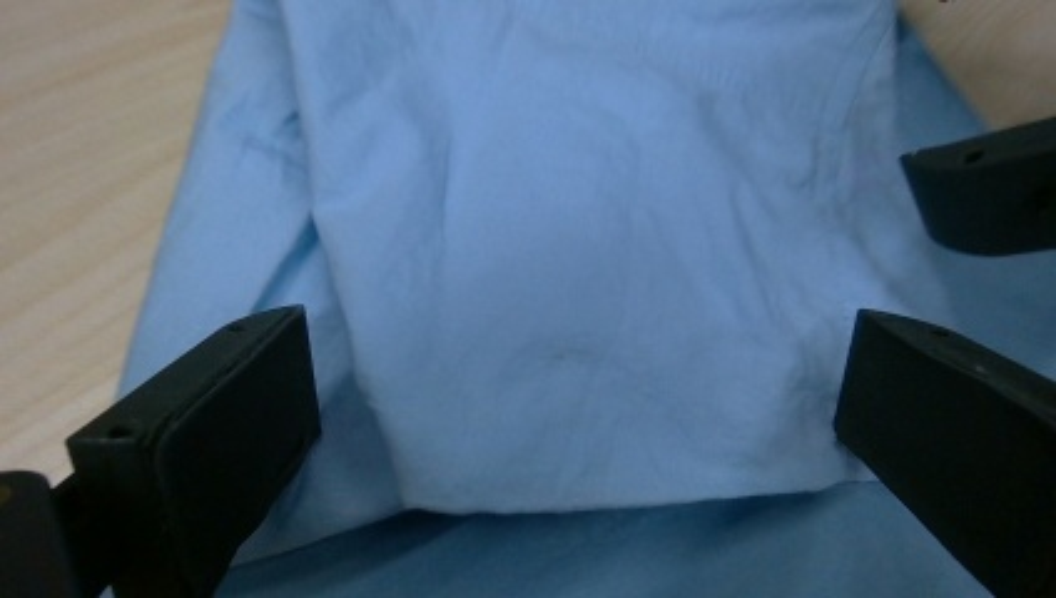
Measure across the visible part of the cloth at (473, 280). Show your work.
True span ≈ 19.8 cm
Opposite edges: (153, 280), (1042, 280)
Span in the image = 1042 - 153 = 889 px
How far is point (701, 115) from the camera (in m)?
0.115
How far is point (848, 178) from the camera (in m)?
0.116
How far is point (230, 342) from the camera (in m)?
0.070
